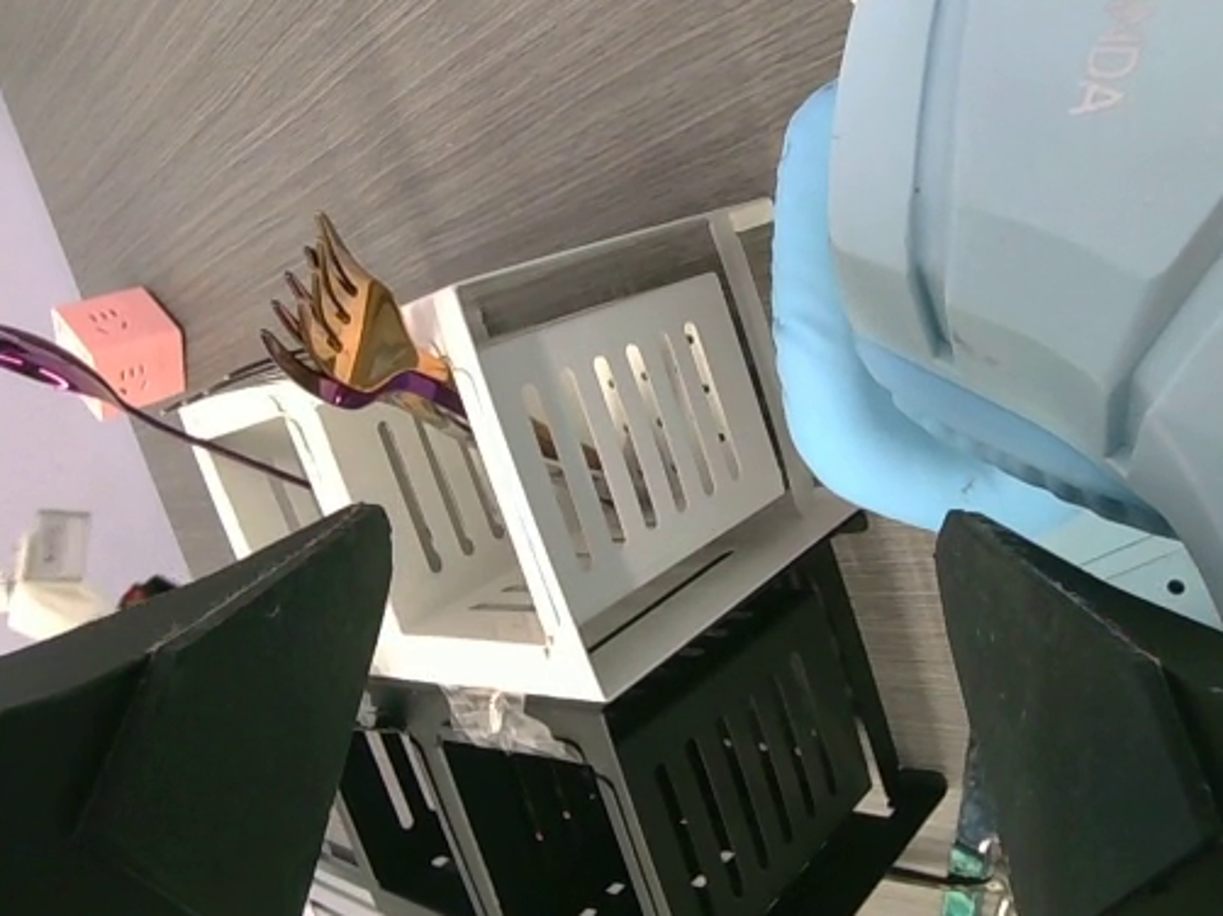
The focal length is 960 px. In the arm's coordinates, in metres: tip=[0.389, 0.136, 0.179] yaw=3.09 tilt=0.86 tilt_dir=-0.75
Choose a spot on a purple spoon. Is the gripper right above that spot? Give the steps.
Purple spoon: at (8, 349)
Going straight down, the gripper lands at: (1053, 322)
Offset right in the picture ≈ -0.264 m
Offset up in the picture ≈ -0.024 m
Picture right, in the arm's axes = (cos(yaw), sin(yaw)) = (cos(3.09), sin(3.09)) = (-0.999, 0.052)
Picture up, in the arm's axes = (-sin(yaw), cos(yaw)) = (-0.052, -0.999)
Move = offset right · picture right + offset up · picture up = -0.264 · (-0.999, 0.052) + (-0.024) · (-0.052, -0.999) = (0.265, 0.010) m
Target = tip + move = (0.389, 0.136) + (0.265, 0.010) = (0.654, 0.146) m
Distance to move = √(0.265² + 0.010²) = 0.265 m
Lined up (within 0.02 m)? 0.265 ≥ 0.02, so no
